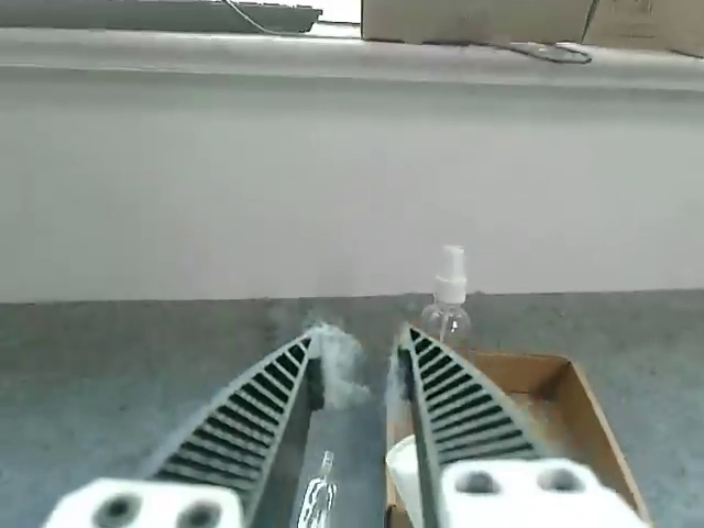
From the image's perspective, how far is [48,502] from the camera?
0.361 meters

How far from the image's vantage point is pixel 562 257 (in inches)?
24.59

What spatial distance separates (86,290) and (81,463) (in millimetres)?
245

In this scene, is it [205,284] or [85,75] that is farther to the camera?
[205,284]

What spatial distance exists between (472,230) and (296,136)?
0.234m

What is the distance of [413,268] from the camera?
61.0 centimetres

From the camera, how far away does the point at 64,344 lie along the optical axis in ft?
1.683

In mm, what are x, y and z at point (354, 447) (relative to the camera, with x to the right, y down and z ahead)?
(3, 153, 413)

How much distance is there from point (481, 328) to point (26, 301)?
1.733 ft

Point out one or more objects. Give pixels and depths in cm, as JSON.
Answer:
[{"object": "pale wall", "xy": [331, 187], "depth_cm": 54.7}]

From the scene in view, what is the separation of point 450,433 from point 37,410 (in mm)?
463

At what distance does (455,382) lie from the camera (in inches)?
4.15

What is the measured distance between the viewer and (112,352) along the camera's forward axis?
50.5 cm

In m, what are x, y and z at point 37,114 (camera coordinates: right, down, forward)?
(-0.300, -0.141, 0.477)

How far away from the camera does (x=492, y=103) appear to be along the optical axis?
0.517 m

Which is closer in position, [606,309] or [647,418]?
[647,418]

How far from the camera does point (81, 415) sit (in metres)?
0.433

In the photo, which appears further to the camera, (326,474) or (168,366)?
(168,366)
